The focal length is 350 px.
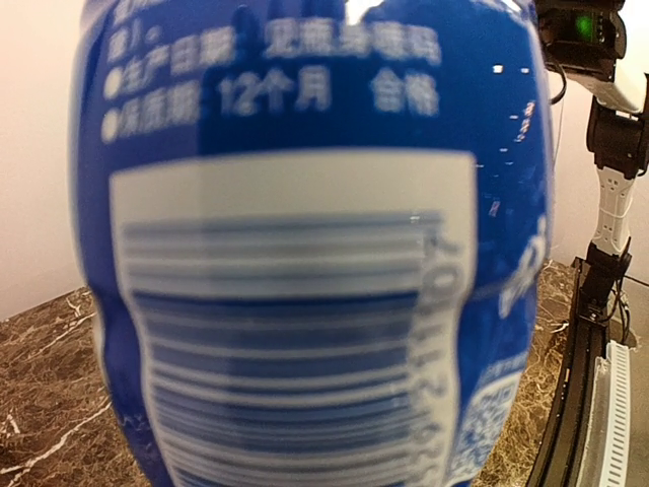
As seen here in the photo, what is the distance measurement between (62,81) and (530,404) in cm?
83.8

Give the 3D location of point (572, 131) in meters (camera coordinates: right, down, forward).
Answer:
(0.617, -0.272, 0.649)

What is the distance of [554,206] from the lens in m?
0.736

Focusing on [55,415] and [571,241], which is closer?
[55,415]

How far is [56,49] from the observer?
39.5cm

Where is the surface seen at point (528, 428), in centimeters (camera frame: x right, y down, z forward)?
(24.8, 21.5, 31.4)

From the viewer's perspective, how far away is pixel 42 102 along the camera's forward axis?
0.412 metres

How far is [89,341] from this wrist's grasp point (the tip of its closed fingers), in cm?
47.3

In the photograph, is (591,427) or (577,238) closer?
(591,427)

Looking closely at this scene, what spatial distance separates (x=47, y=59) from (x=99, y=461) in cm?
57.9

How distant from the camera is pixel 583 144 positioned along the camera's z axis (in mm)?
642

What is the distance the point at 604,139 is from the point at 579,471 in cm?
40.2

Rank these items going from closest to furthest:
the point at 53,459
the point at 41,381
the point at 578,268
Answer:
the point at 53,459, the point at 41,381, the point at 578,268

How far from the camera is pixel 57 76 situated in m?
0.415

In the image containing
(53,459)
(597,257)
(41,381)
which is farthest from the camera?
(597,257)

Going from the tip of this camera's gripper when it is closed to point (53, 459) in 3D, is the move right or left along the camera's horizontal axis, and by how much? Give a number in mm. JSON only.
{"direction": "left", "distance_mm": 282}

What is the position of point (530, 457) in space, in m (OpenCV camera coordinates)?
(0.234, 0.231, 0.279)

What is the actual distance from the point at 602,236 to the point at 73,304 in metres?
0.899

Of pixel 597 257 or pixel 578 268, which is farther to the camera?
pixel 578 268

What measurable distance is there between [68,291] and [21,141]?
11.43 inches

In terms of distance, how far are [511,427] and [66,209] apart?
744mm

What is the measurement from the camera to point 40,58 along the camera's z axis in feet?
1.243

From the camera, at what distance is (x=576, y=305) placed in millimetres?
528

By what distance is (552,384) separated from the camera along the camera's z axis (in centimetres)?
37.2

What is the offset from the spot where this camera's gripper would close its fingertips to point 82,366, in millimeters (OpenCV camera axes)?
(-315, 109, 281)

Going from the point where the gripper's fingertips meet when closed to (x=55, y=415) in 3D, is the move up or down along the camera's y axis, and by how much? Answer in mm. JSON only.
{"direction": "down", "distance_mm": 148}

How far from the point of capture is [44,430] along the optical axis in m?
0.273
